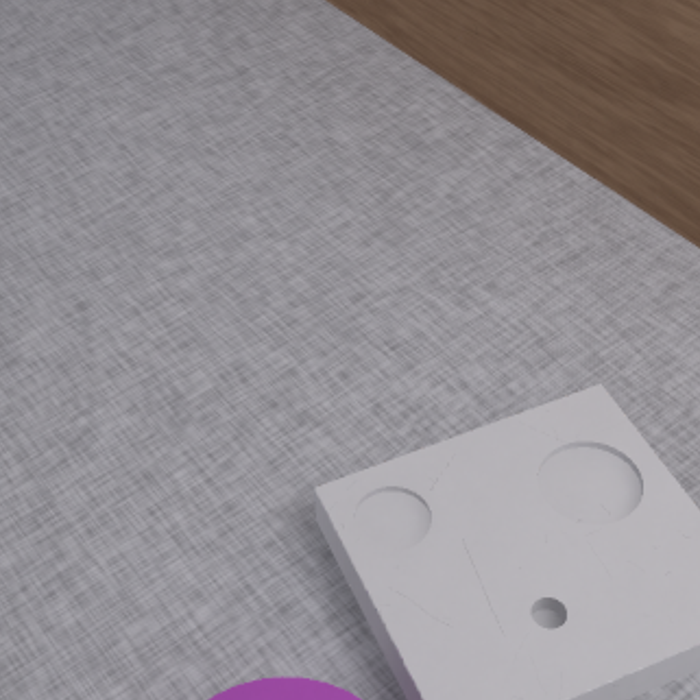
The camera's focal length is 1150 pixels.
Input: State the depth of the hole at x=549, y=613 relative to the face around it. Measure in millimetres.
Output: 10 mm
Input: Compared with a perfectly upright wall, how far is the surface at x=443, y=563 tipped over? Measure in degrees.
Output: 90 deg
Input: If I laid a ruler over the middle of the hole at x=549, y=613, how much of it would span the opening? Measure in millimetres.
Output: 15 mm
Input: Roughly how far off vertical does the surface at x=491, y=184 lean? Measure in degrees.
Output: 90 deg
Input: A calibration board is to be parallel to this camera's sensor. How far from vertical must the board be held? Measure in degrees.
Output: 47 deg
